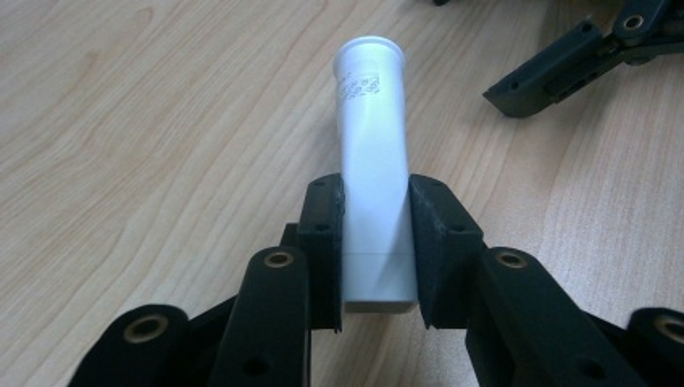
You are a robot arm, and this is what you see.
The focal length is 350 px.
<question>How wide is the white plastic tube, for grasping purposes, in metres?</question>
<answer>0.017 m.</answer>
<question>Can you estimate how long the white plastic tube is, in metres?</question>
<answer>0.078 m.</answer>
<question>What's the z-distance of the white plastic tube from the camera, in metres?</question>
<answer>0.084 m.</answer>
